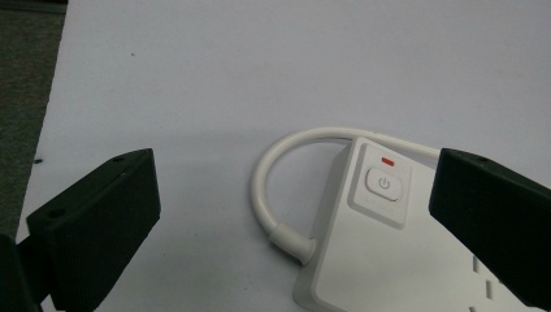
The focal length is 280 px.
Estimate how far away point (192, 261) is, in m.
0.129
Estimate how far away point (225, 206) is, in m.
0.145
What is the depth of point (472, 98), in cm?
22.6
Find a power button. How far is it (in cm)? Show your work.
Position in the image: (384, 183)
Endpoints: (367, 176), (400, 193)
Size in pixels = √((400 - 367)² + (193 - 176)²) = 37 px
Physical size ≈ 1.8 cm
Depth = focal length × physical size / size in pixels = 280 × 1.8 / 37 = 13.6 cm
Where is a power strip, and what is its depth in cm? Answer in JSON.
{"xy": [391, 264], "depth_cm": 12.2}
